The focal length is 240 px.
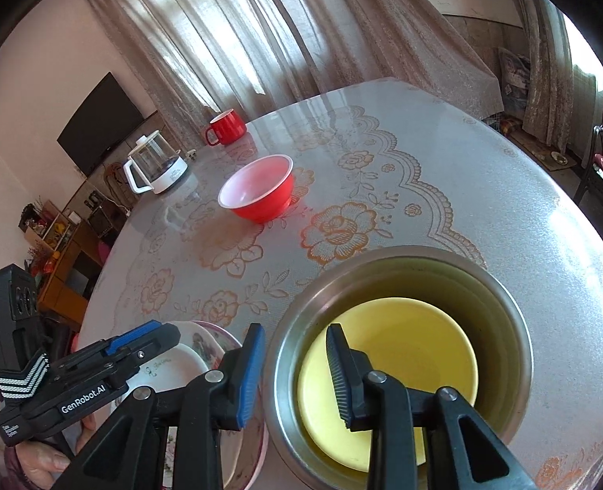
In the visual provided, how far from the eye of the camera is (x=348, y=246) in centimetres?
25.7

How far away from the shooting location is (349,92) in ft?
1.99

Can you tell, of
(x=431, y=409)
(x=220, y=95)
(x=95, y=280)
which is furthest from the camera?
(x=95, y=280)

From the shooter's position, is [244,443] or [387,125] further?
[387,125]

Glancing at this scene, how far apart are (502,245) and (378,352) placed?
16.9 cm

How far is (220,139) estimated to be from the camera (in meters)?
0.64

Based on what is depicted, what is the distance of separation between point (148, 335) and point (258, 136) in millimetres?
571

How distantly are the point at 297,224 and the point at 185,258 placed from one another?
0.645 feet

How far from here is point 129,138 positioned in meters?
1.62

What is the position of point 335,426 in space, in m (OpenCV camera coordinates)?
(0.023, 0.115, 0.123)

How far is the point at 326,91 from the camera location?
149.3 centimetres

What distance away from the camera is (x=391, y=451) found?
0.04 metres

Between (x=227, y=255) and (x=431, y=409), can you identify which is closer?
(x=431, y=409)

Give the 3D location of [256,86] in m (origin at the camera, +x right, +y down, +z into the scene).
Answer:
(-0.314, -1.159, 1.478)

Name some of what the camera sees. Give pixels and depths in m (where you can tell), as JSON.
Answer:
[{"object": "plates", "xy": [189, 357], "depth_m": 0.194}, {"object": "steel bowl", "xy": [509, 317]}, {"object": "yellow bowl", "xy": [391, 369]}]

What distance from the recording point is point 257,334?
10.7 cm

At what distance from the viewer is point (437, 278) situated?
0.508ft

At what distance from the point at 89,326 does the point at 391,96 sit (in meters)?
0.92
